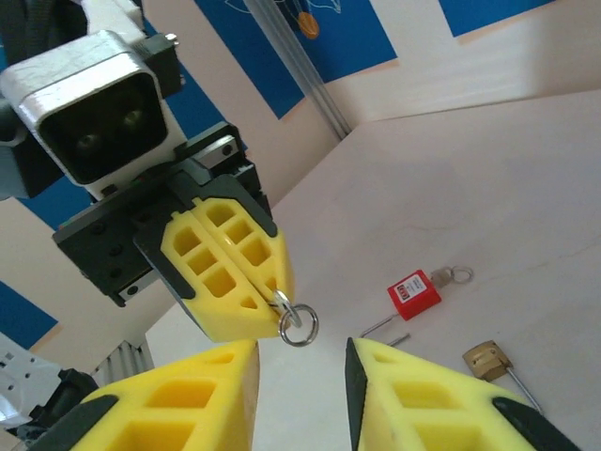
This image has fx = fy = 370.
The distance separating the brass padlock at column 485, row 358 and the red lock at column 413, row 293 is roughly 10 cm.
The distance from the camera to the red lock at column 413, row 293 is 39 cm.
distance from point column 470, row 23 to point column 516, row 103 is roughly 14 cm
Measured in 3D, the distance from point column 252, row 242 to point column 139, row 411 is 10 cm.
